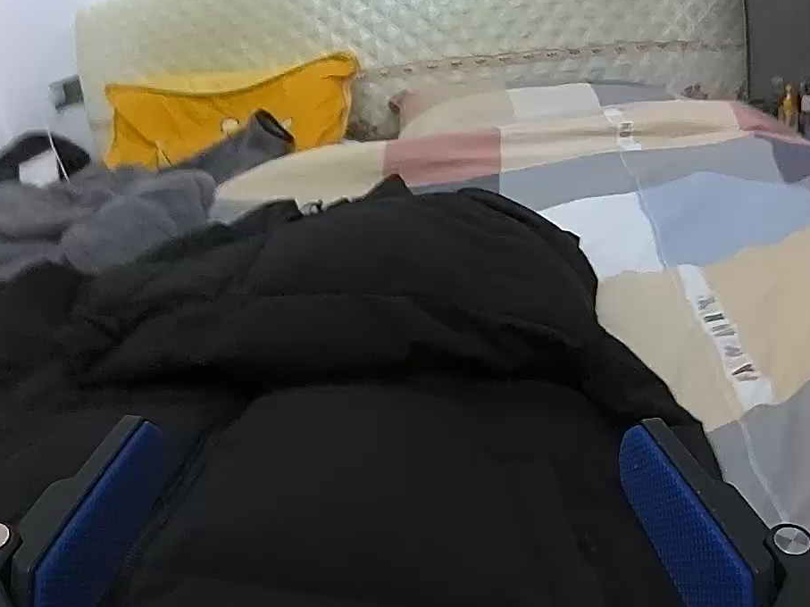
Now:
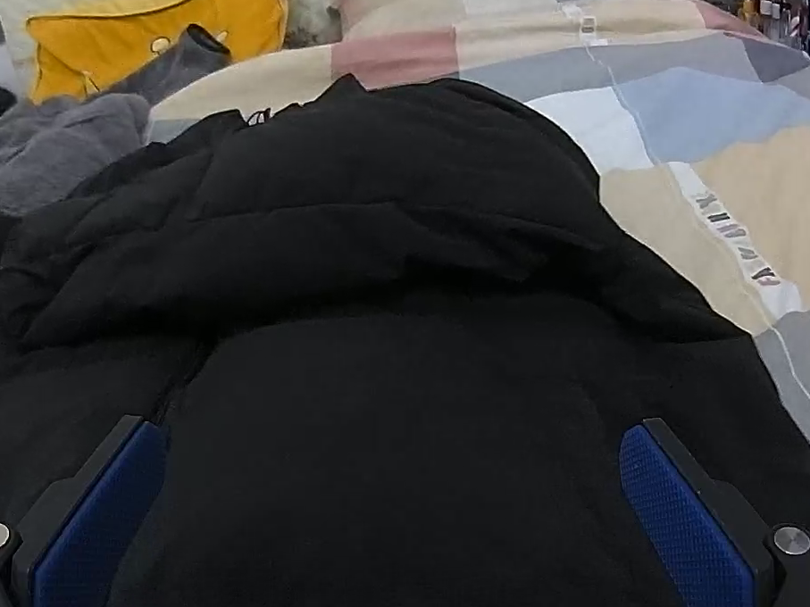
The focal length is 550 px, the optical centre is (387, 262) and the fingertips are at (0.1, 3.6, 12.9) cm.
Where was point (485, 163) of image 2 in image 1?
[489, 268]
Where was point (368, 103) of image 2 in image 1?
[405, 209]
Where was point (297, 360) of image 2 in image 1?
[316, 417]
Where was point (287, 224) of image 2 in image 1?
[320, 307]
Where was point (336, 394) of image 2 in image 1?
[341, 447]
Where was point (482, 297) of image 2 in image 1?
[481, 381]
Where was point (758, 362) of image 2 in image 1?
[706, 448]
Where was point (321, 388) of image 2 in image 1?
[330, 441]
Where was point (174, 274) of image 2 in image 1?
[224, 339]
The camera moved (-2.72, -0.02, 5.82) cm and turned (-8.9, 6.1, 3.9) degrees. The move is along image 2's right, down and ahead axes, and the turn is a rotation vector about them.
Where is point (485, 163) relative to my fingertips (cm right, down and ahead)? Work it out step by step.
Same point in image 1: (489, 268)
Lens distortion: small
Corrected for the turn = (489, 268) rotated by (8.9, -6.1, -3.9) degrees = (427, 178)
Disparity in x = 427 - 485 = -58 px
Pixels from centre = 427 - 387 = 40 px
Depth = (focal length × move right - pixels from centre × move ahead) / disparity = (550 × (-2.72) - 40 × 5.82) / (-58) = (-1496 - 232.8) / (-58) = -1728.8 / (-58) = 29.8 cm
Right of the camera ≈ 5.5 cm
Down from the camera ≈ -5.5 cm
Offset = (right, down, depth) - fingertips = (5.5, -5.5, 29.8) - (0.1, 3.6, 12.9) = (5.4, -9.1, 16.9) cm
Between the fingers? no
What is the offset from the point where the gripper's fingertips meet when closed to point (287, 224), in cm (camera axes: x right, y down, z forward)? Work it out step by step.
Same point in image 1: (320, 307)
Lens distortion: small
Corrected for the turn = (320, 307) rotated by (8.9, -6.1, -3.9) degrees = (260, 228)
Disparity in x = 260 - 287 = -27 px
Pixels from centre = 260 - 387 = -127 px
Depth = (focal length × move right - pixels from centre × move ahead) / disparity = (550 × (-2.72) - (-127) × 5.82) / (-27) = (-1496 - (-739.14)) / (-27) = -756.86 / (-27) = 28.0 cm
Right of the camera = (x - centre x) × depth / focal length = (287 - 387) × 28.0 / 550 = -5.1 cm
Down from the camera = (y - centre y) × depth / focal length = (224 - 262) × 28.0 / 550 = -1.9 cm
Offset = (right, down, depth) - fingertips = (-5.1, -1.9, 28.0) - (0.1, 3.6, 12.9) = (-5.2, -5.5, 15.1) cm
Between the fingers? no
